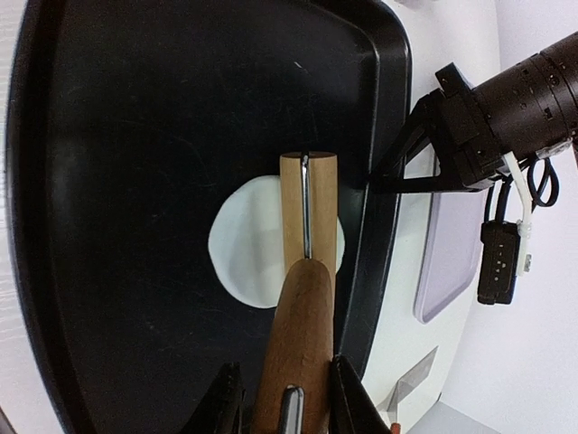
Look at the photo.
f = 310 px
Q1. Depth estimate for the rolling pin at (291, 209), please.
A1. Roughly 6.1 in

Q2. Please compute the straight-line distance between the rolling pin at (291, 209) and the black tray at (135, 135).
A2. Roughly 3.2 in

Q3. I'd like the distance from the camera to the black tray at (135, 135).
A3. Roughly 4.9 in

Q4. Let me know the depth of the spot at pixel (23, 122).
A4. Roughly 3.6 in

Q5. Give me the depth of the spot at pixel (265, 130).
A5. Roughly 6.6 in

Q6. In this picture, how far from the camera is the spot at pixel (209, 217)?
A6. Roughly 6.2 in

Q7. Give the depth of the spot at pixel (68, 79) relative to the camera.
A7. Roughly 3.9 in

